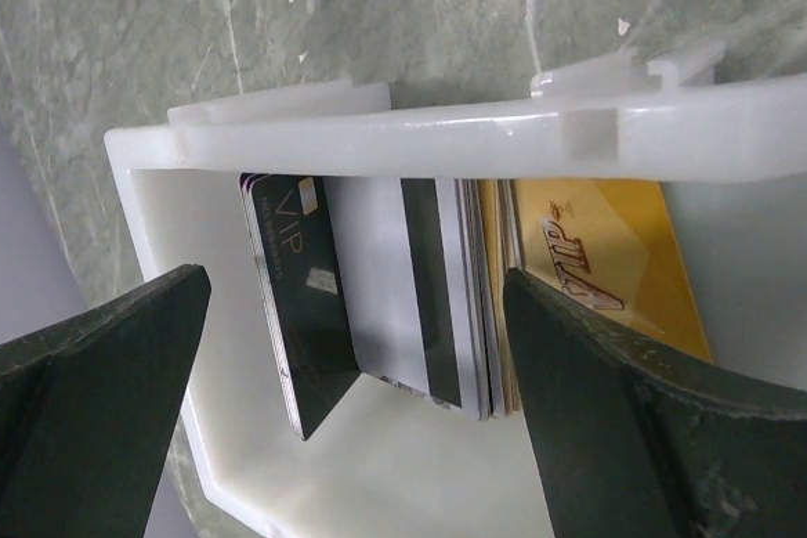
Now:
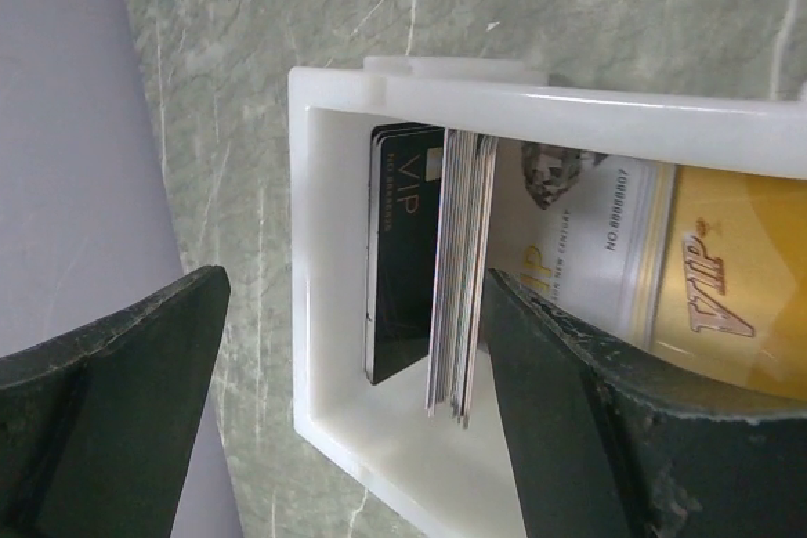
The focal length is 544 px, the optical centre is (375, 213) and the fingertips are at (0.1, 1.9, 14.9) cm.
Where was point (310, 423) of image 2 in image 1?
[217, 494]
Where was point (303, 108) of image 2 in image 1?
[125, 172]
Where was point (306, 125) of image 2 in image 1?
[132, 189]
